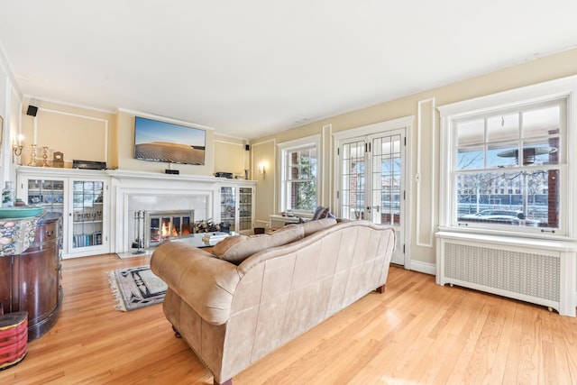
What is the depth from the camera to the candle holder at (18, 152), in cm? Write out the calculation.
Opposite edges: (20, 144), (16, 164)
Physical span across the line of sight ≈ 28.9 cm
Apparent span = √((20 − 16)² + (164 − 144)²) = 20 px
Focal length ≈ 250 px
Distance = focal length × physical span / apparent span = 250 × 28.9 / 20 = 361.2 cm
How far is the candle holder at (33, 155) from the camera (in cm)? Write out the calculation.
Opposite edges: (33, 144), (33, 166)
Physical span across the line of sight ≈ 33.9 cm
Apparent span = 166 − 144 = 22 px
Distance = focal length × physical span / apparent span = 250 × 33.9 / 22 = 385.2 cm
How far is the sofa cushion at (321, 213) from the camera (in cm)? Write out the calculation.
Opposite edges: (310, 220), (329, 208)
Physical span across the line of sight ≈ 37.5 cm
Apparent span = √((329 − 310)² + (220 − 208)²) = 22 px
Distance = focal length × physical span / apparent span = 250 × 37.5 / 22 = 426.1 cm
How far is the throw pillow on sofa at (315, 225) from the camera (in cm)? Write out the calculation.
Opposite edges: (303, 230), (336, 219)
Physical span across the line of sight ≈ 26.2 cm
Apparent span = √((336 − 303)² + (230 − 219)²) = 35 px
Distance = focal length × physical span / apparent span = 250 × 26.2 / 35 = 187.1 cm
